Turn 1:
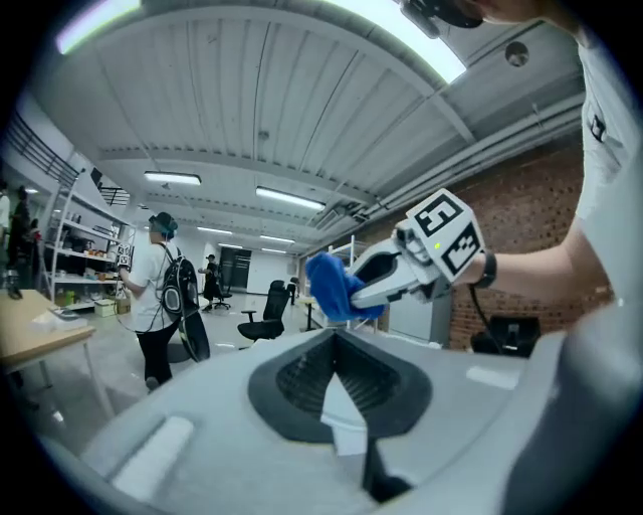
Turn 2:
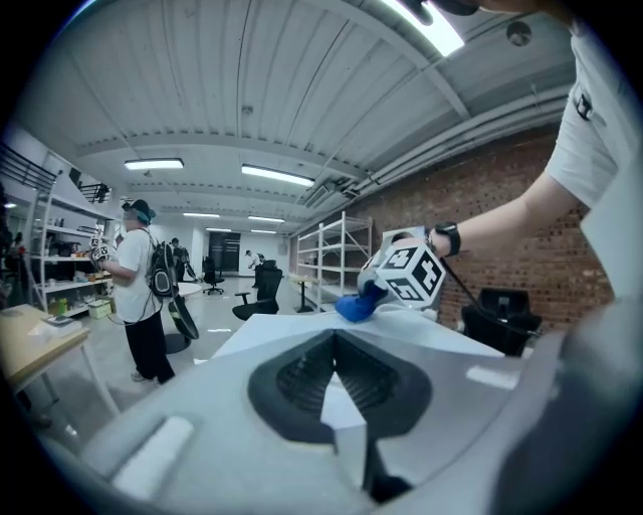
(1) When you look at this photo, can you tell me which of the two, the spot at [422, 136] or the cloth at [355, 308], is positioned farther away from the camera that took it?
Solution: The spot at [422, 136] is further away.
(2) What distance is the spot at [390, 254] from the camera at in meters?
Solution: The camera is 0.25 m from the spot at [390, 254].
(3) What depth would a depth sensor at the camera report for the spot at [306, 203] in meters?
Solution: Roughly 3.64 m.
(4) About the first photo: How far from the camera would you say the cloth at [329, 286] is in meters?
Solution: Looks like 0.18 m.
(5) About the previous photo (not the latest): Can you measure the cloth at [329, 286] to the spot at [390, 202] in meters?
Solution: roughly 2.40 m
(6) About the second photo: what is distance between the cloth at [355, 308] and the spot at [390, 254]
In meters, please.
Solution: ~0.15 m
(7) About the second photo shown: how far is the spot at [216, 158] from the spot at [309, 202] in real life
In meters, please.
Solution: I'd say 2.16 m.
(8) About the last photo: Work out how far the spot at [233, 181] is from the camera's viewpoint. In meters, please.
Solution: Roughly 2.80 m from the viewpoint.
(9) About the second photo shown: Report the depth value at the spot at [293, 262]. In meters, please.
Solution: About 5.18 m from the camera.
